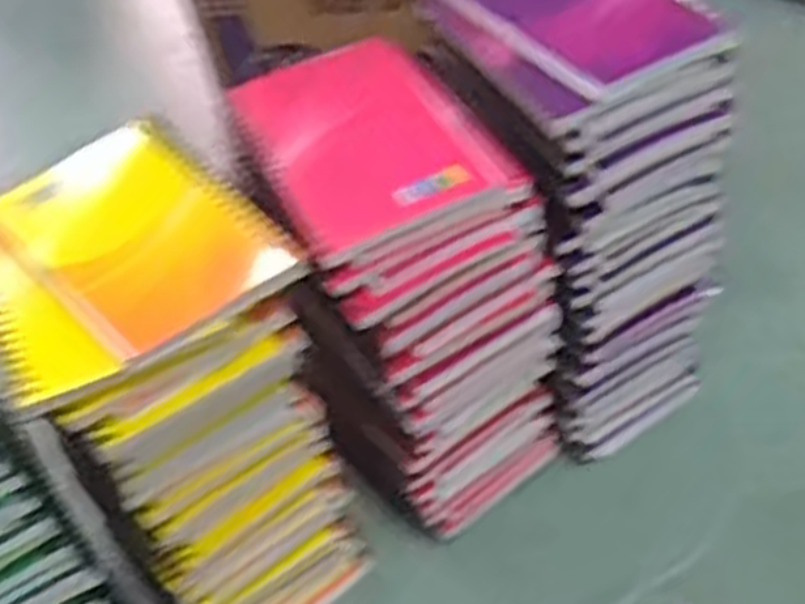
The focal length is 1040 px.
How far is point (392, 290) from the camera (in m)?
0.472
